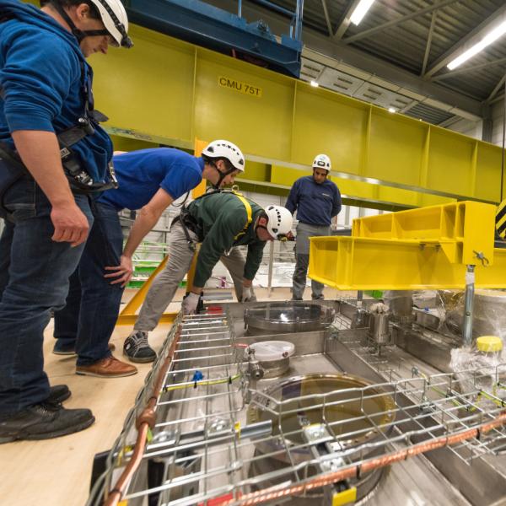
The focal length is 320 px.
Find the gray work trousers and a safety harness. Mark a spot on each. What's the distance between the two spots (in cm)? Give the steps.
Gray work trousers: pixel (177, 276), depth ≈ 203.0 cm
Safety harness: pixel (194, 226), depth ≈ 220.6 cm
Offset across the image ≈ 34.0 cm
Depth offset = 220.6 − 203.0 = 17.6 cm
Distance = √(offset across the image² + depth offset²) = √(34.0² + 17.6²) = 38.3 cm
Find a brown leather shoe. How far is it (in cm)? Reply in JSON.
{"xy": [107, 368], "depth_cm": 157.5}
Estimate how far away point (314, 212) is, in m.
3.080
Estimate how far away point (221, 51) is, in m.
2.530
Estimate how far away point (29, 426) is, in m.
1.146
